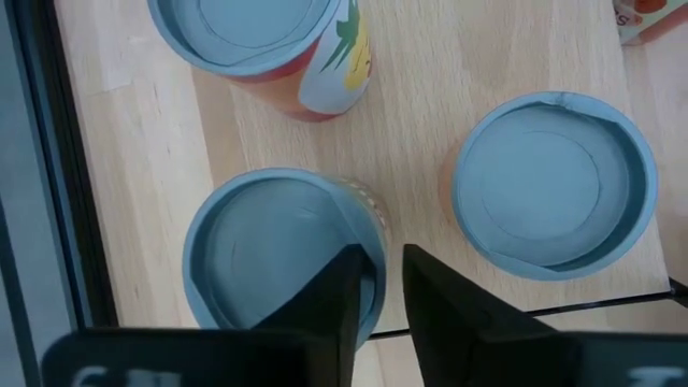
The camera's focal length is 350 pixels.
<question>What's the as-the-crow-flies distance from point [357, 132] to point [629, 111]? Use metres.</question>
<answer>Best guess: 0.130 meters.</answer>
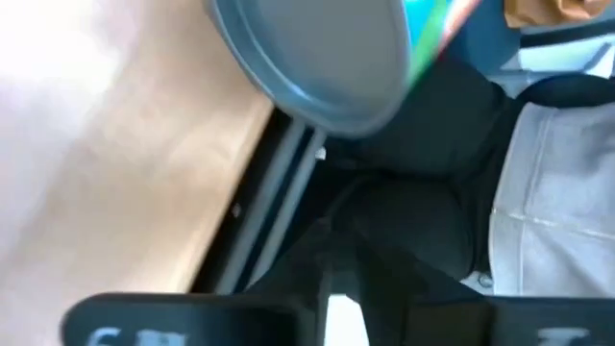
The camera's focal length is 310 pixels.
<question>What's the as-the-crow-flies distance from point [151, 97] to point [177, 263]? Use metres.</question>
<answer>Best guess: 0.055 meters.</answer>
